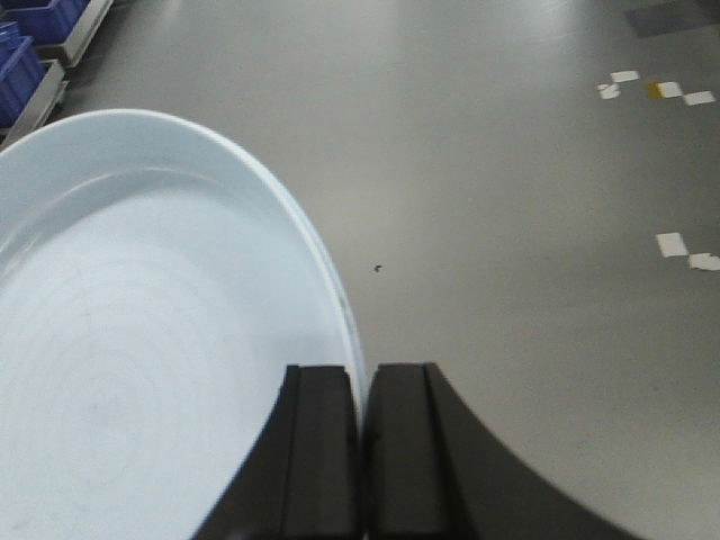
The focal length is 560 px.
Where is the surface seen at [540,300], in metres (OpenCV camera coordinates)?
(0.422, 0.115, 1.300)

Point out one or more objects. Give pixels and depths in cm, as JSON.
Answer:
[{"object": "pale bluish-white plate", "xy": [145, 339], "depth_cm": 16.6}]

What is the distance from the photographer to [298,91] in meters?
2.004

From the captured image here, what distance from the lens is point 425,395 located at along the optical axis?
0.101m

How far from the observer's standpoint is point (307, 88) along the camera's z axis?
2.012 metres

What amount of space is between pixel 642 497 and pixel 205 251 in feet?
3.678

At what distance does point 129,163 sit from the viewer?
0.168 m

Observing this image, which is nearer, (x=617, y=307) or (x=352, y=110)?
(x=617, y=307)

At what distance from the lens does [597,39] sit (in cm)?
183.6

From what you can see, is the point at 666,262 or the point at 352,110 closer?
the point at 666,262

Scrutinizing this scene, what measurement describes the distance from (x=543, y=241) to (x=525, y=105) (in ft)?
1.706

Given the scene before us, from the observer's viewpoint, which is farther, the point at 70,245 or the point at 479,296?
the point at 479,296

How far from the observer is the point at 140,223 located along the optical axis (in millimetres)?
170

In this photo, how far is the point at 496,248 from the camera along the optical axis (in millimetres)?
1418

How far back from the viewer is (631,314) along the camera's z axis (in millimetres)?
1234

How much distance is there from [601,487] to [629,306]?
1.324ft

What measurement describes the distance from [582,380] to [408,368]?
1.190 m

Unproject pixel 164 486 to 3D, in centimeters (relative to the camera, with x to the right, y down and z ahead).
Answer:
(-5.5, 6.7, 16.0)
